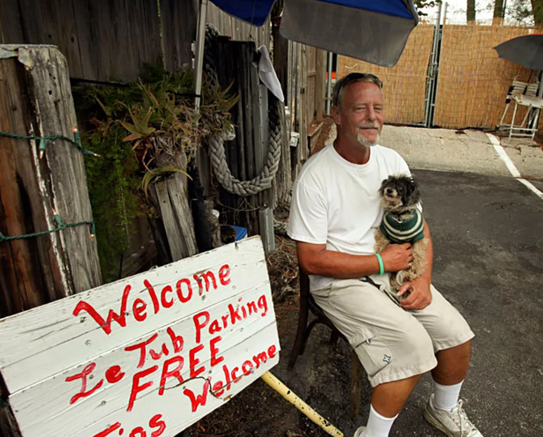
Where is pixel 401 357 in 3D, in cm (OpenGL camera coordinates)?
(58, -62, -190)

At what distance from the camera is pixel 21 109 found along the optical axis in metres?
1.08

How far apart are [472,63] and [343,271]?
9411 mm

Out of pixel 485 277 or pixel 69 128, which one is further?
pixel 485 277

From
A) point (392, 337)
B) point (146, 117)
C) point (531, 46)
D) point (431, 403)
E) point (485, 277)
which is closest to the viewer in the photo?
point (146, 117)

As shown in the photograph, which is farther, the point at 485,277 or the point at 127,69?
the point at 485,277

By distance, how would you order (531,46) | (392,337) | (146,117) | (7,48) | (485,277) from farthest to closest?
(531,46)
(485,277)
(392,337)
(146,117)
(7,48)

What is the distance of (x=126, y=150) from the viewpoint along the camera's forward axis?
158cm

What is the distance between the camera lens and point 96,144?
161 centimetres

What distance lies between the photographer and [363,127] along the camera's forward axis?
7.24ft

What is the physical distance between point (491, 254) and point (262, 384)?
2.96 metres

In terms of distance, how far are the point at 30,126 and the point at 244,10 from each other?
2515 millimetres

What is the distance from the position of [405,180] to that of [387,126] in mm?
8510

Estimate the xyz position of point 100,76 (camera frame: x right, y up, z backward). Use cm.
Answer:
(-85, 70, -211)

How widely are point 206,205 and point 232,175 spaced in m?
1.45

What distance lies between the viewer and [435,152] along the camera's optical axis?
866 centimetres

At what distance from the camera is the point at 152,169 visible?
1618mm

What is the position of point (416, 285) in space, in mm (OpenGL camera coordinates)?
(729, -338, -2163)

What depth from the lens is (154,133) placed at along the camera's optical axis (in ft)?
5.24

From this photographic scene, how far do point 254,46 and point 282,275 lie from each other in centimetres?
190

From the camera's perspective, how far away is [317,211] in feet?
7.07

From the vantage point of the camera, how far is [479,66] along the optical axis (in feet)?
32.1
